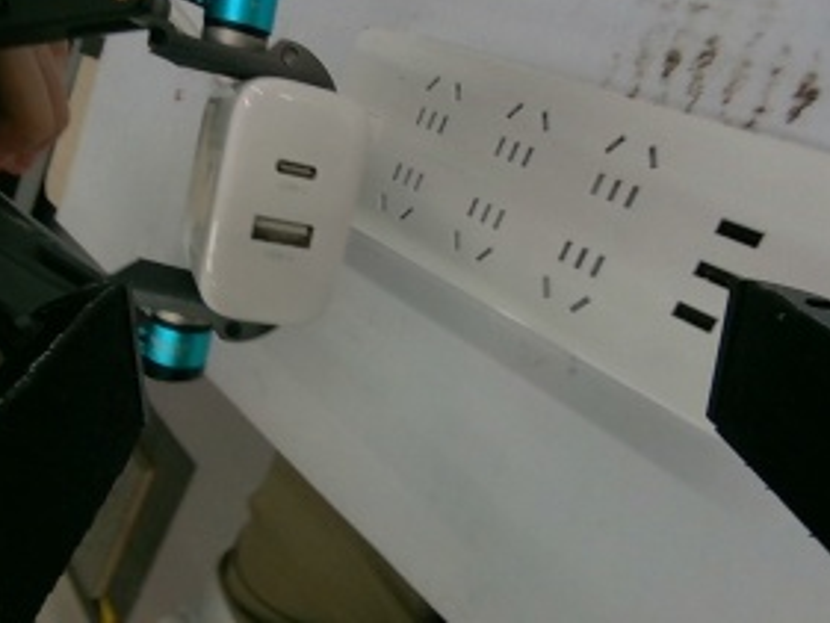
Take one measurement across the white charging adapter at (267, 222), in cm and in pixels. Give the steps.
Actual span ~ 4.7 cm
Endpoints: (249, 321), (294, 83)
Span in the image = sqrt((294 - 249)**2 + (321 - 83)**2) = 242 px
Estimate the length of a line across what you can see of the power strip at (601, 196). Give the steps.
Actual span ~ 8.5 cm
Endpoints: (560, 343), (629, 101)
Span in the image = sqrt((629 - 560)**2 + (343 - 101)**2) = 252 px
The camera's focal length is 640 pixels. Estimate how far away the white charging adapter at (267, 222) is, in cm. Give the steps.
Depth = focal length * actual span / span in the image = 640 * 4.7 / 242 = 12.4 cm
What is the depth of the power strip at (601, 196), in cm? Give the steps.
Depth = focal length * actual span / span in the image = 640 * 8.5 / 252 = 21.6 cm
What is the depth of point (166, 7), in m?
0.140
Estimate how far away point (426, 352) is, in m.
0.291
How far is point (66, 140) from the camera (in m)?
0.550
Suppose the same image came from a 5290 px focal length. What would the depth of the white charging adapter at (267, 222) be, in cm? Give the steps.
Depth = focal length * actual span / span in the image = 5290 * 4.7 / 242 = 102.7 cm
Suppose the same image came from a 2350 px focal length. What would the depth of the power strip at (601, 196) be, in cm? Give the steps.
Depth = focal length * actual span / span in the image = 2350 * 8.5 / 252 = 79.3 cm
